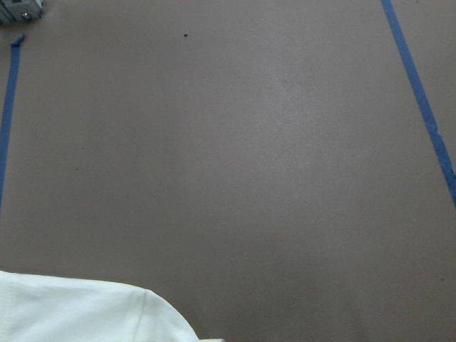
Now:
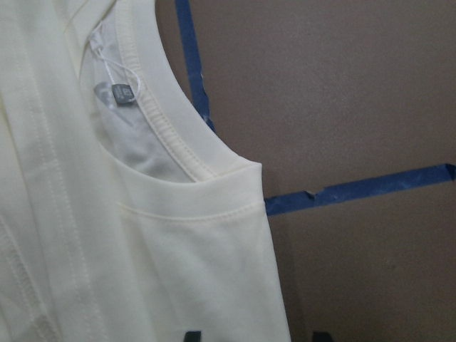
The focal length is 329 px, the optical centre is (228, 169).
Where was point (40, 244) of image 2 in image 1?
out of view
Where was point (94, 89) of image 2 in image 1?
out of view
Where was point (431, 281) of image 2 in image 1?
out of view
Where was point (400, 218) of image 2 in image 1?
out of view
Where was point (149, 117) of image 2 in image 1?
out of view
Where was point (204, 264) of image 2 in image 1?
out of view
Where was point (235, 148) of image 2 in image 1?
out of view
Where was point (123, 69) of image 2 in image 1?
out of view
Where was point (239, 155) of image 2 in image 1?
out of view
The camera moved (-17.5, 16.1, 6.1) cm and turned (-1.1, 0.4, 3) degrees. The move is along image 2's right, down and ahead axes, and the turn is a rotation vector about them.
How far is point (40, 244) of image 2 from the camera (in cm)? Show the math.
In image 1: out of view, so can't triangulate
Depth by eye: about 17.2 cm
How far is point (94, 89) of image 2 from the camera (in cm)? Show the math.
In image 1: out of view, so can't triangulate
Depth by eye: about 21.3 cm
